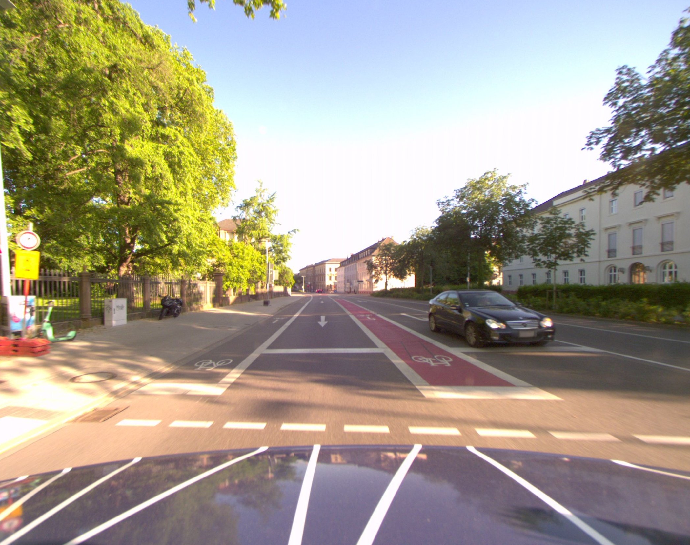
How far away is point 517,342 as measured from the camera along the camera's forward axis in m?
6.90

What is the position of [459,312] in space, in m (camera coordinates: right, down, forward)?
(3.04, 1.10, 8.33)

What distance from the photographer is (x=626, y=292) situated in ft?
67.2

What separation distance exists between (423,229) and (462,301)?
1209 inches

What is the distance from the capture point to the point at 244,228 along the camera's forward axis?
56351 mm

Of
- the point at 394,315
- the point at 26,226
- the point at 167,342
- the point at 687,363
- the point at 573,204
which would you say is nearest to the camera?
the point at 687,363

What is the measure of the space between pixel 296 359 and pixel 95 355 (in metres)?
5.16

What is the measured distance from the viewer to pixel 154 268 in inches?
841

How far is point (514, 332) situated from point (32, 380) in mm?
9805

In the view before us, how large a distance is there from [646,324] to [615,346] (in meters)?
6.75

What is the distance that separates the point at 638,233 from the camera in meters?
35.9

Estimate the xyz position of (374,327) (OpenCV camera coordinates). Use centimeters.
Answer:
(116, 232, 1250)

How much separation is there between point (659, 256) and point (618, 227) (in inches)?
217

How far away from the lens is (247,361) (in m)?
6.95

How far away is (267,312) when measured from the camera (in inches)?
832

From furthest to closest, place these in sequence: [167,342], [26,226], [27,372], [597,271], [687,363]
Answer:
[597,271]
[26,226]
[167,342]
[687,363]
[27,372]

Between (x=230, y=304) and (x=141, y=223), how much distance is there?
46.2 ft

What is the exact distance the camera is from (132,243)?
15.4m

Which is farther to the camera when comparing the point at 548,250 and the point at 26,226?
the point at 548,250

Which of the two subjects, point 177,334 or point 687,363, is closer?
point 687,363

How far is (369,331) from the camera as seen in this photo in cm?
1152

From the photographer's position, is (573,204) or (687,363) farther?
(573,204)

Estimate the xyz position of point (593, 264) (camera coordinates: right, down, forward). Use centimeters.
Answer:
(3078, -81, 4082)
